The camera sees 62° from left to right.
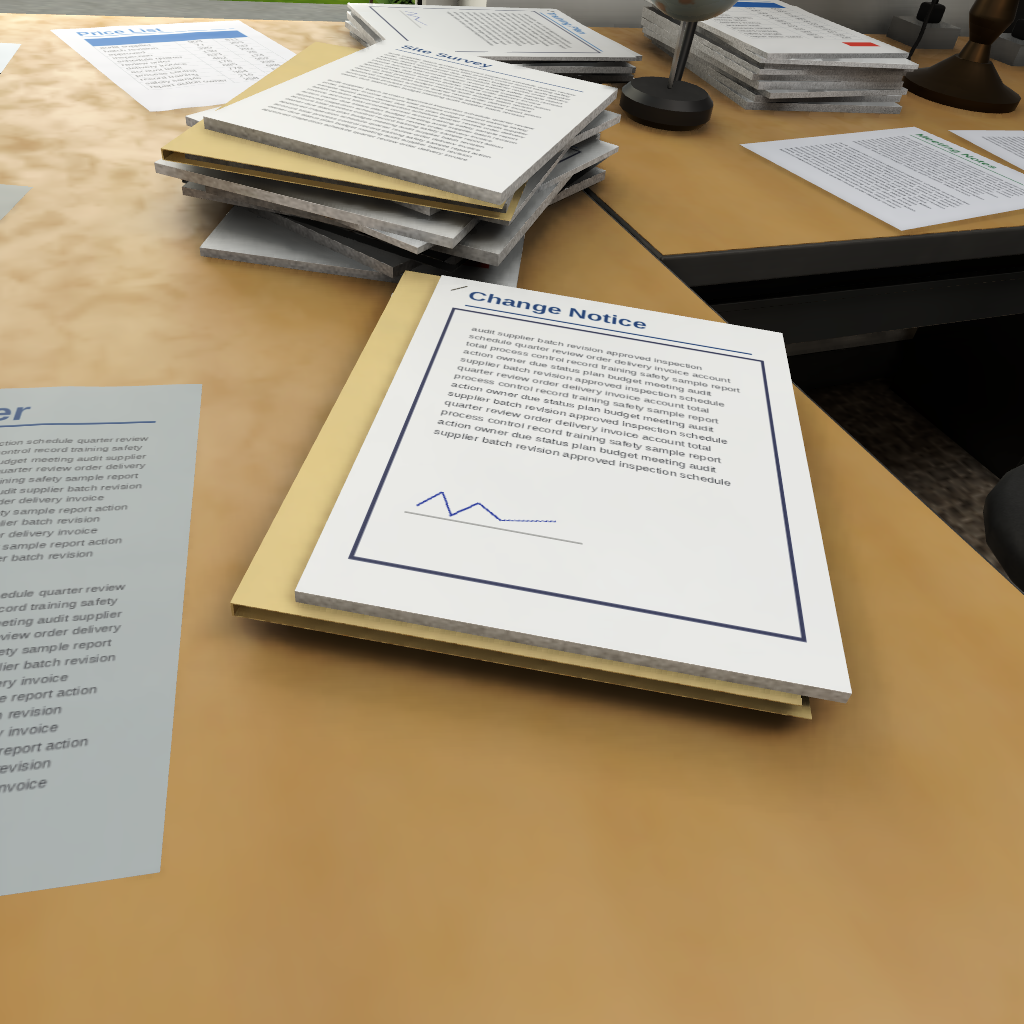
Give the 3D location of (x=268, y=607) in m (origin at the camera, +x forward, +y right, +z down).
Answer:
(0.333, -0.094, 0.037)

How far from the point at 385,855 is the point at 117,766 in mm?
100

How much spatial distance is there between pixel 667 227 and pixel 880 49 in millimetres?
546

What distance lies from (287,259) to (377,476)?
265 millimetres

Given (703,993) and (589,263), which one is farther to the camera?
(589,263)

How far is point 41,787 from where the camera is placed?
0.291 metres

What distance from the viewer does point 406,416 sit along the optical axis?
425mm

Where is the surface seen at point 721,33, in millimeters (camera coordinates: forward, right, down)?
(1008, 246, -561)

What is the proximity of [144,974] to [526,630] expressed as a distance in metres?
0.164

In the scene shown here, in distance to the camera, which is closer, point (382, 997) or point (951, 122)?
point (382, 997)

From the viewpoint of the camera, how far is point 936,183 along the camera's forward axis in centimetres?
86.8

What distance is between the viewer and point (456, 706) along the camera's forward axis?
0.335 metres

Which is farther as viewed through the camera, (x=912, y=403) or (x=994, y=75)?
(x=912, y=403)

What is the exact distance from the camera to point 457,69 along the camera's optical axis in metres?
0.725

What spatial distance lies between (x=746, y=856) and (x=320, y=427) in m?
0.293

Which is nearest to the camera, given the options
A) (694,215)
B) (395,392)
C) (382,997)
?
(382,997)

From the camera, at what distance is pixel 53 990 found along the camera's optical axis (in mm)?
247

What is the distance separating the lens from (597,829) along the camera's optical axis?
0.993ft

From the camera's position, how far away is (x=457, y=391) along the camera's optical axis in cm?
44.6

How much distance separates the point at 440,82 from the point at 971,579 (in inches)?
21.45

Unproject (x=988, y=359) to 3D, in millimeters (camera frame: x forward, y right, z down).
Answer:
(1760, 976, -312)

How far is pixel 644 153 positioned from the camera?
2.765 ft

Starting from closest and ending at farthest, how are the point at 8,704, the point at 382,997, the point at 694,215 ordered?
the point at 382,997
the point at 8,704
the point at 694,215
